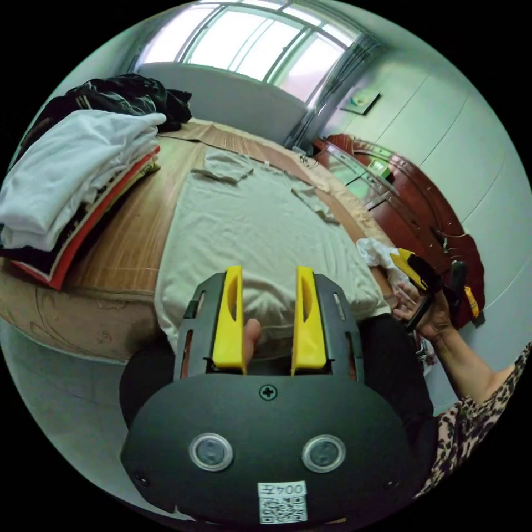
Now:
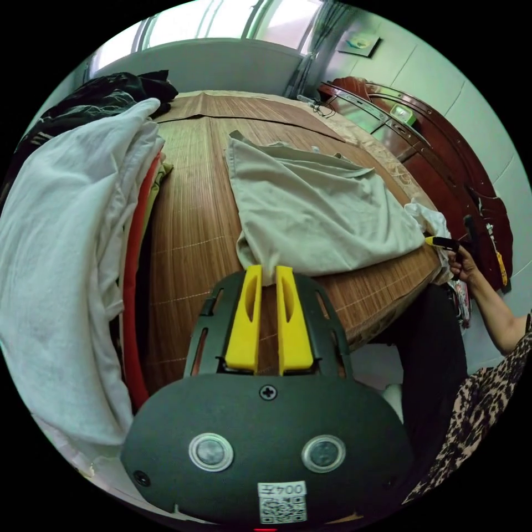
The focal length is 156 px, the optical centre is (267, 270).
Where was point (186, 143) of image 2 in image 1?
[177, 157]
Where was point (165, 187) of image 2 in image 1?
[148, 178]
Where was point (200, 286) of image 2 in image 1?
[138, 231]
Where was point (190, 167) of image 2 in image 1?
[171, 171]
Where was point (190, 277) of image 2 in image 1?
[135, 225]
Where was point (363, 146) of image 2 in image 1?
[334, 194]
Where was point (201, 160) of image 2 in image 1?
[181, 169]
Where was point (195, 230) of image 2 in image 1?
[153, 204]
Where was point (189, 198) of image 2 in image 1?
[160, 187]
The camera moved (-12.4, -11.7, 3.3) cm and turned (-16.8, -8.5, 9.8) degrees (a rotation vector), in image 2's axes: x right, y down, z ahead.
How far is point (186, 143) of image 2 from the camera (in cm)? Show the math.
Same point in image 1: (177, 157)
Lens distortion: too large to triangulate
Depth by eye ~ 31.4 cm
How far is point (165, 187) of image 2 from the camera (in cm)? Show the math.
Same point in image 1: (148, 178)
Lens distortion: too large to triangulate
Depth by eye ~ 24.5 cm
